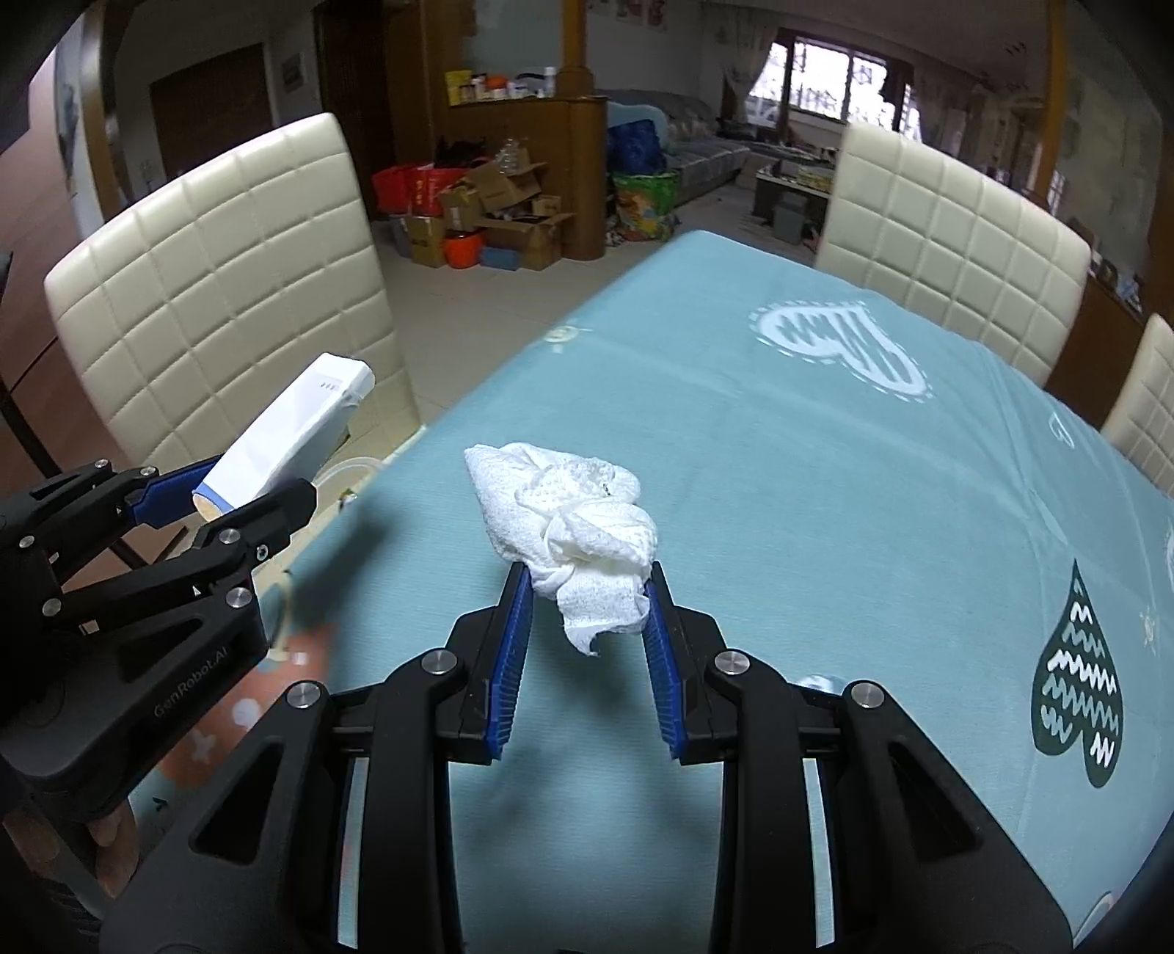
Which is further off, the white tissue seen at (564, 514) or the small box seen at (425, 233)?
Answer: the small box
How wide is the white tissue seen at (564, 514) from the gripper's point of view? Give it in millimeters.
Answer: 38mm
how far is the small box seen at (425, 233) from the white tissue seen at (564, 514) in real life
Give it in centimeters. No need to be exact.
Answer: 243cm
